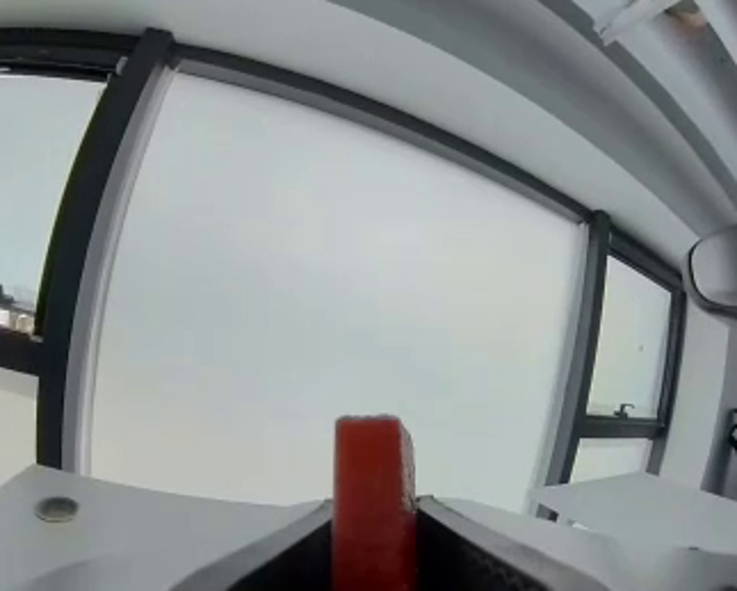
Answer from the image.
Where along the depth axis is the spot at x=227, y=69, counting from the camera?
826 millimeters
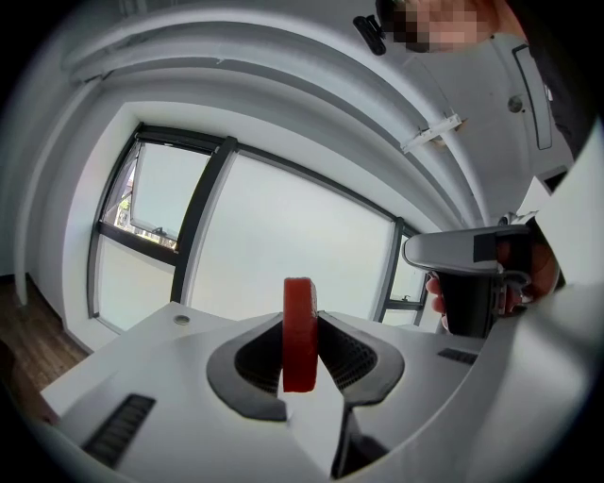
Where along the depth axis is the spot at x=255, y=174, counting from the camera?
924 millimeters
